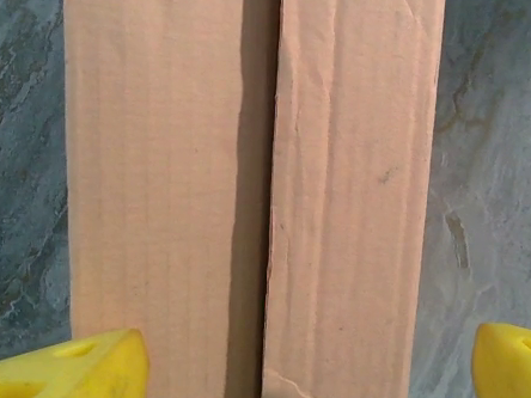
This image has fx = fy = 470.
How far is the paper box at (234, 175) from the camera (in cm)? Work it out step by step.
True size ≈ 6.9 cm
Endpoints: (69, 175), (427, 175)
Apparent size = 427 - 69 = 358 px
Distance from the camera = focal length · true size / apparent size = 470 · 6.9 / 358 = 9.1 cm
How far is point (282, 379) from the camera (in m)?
0.10
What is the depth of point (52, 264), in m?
0.26
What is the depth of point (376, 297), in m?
0.10
